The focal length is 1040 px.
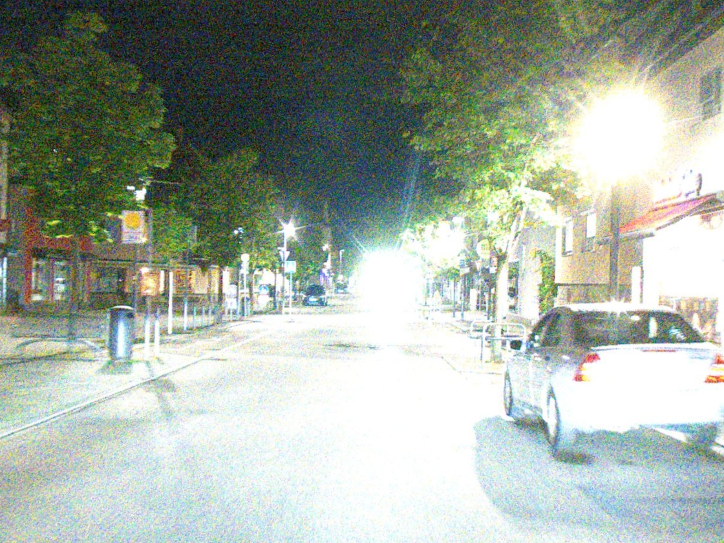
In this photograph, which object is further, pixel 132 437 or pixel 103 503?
pixel 132 437

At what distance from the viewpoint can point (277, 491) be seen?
798 centimetres

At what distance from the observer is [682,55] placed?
79.9ft

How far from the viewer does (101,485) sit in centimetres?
795

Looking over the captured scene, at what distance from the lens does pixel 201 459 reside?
30.6 ft

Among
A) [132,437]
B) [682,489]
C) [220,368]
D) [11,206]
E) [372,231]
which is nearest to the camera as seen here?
[682,489]

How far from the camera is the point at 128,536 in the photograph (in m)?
6.46

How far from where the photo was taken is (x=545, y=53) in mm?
21089

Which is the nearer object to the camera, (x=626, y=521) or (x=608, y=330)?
(x=626, y=521)

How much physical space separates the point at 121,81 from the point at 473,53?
8118mm

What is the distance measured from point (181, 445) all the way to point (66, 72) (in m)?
15.6

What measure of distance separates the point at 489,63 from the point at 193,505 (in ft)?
51.2

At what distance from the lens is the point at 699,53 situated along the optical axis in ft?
75.7

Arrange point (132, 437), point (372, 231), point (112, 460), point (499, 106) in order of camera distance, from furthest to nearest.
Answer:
1. point (372, 231)
2. point (499, 106)
3. point (132, 437)
4. point (112, 460)

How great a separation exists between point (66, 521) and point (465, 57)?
57.4 feet

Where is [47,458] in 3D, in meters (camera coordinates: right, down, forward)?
(-2.82, 1.60, 9.29)

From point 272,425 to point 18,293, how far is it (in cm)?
4360

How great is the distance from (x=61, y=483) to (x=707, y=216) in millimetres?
17665

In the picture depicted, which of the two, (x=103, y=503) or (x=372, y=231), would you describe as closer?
(x=103, y=503)

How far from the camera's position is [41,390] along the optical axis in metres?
14.9

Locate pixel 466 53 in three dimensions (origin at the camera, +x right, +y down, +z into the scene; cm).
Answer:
(225, -448, 2271)

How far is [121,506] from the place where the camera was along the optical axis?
23.9ft

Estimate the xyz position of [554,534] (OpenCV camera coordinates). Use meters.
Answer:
(1.23, 1.60, 6.62)
